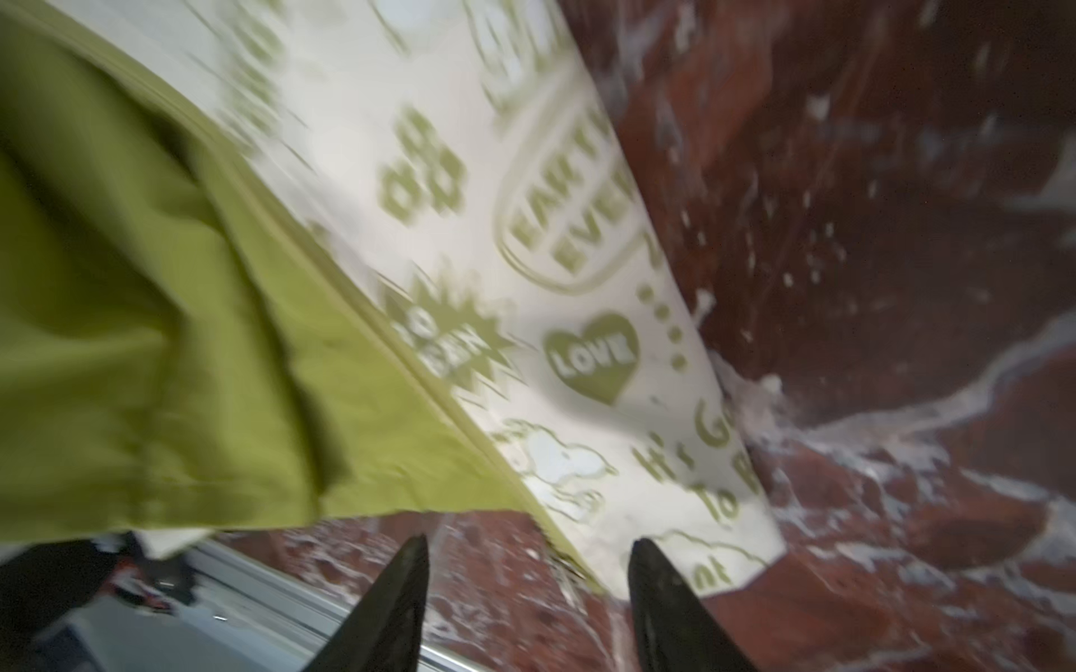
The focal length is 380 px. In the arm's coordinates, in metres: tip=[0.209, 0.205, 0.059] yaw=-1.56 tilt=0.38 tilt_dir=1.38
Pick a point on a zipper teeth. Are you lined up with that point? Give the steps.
Zipper teeth: pixel (117, 66)
Where the gripper would land: (562, 454)
Gap right in the image ≈ -0.142 m
Gap up in the image ≈ 0.112 m
Image right, in the arm's axes = (cos(yaw), sin(yaw)) = (cos(-1.56), sin(-1.56)) = (0.011, -1.000)
Image up, in the arm's axes = (-sin(yaw), cos(yaw)) = (1.000, 0.011)
Move = gap right × image right + gap up × image up = -0.142 × (0.011, -1.000) + 0.112 × (1.000, 0.011) = (0.110, 0.143) m
Goal = tip + move = (0.209, 0.205) + (0.110, 0.143) = (0.319, 0.348) m
Length of the move = √(0.110² + 0.143²) = 0.180 m
Lined up (within 0.02 m)? 0.180 ≥ 0.02, so no
